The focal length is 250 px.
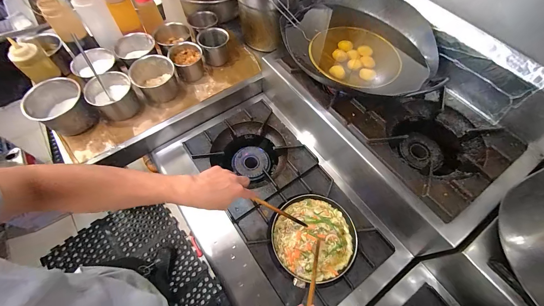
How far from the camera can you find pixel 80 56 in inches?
27.98

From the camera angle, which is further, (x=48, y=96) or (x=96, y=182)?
(x=48, y=96)

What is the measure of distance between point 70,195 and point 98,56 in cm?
57.3

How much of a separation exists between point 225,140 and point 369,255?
1.667 feet

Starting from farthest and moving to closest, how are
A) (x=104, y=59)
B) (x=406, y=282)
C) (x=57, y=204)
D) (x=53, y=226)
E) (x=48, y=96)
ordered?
(x=53, y=226) > (x=104, y=59) > (x=48, y=96) > (x=406, y=282) > (x=57, y=204)

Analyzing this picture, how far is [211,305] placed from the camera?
1.149 metres

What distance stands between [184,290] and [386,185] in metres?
1.066

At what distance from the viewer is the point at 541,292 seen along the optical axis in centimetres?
43.5

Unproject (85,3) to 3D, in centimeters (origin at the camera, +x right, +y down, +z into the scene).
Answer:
(-50.1, -40.4, 66.4)

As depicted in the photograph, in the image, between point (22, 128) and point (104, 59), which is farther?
point (22, 128)

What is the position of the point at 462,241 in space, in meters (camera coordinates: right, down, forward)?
(0.385, 0.180, 0.498)

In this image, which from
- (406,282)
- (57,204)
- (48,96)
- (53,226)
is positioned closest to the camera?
(57,204)

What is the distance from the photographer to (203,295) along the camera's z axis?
1.182m

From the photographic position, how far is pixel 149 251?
49.87 inches

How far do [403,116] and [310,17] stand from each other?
406 mm

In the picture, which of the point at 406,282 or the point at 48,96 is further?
the point at 48,96

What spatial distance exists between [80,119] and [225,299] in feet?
3.181

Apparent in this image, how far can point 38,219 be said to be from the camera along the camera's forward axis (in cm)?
127.6

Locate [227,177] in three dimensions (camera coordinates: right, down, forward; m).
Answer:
(-0.082, 0.044, 0.453)

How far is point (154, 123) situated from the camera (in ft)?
2.356

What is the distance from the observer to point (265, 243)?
627 mm

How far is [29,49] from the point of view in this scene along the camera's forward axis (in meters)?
0.616

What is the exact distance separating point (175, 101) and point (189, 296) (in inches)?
37.43
